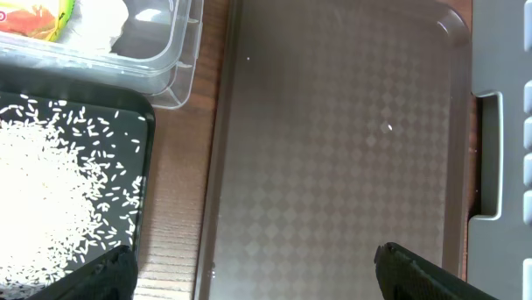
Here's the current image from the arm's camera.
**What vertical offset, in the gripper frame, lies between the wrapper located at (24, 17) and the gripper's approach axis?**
Up by 7cm.

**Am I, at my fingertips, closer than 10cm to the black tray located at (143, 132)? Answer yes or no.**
No.

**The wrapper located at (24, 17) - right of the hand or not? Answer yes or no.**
No.

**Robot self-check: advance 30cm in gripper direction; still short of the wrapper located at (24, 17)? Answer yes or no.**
No.

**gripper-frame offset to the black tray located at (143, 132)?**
Left by 10cm, then down by 2cm, then forward by 17cm.

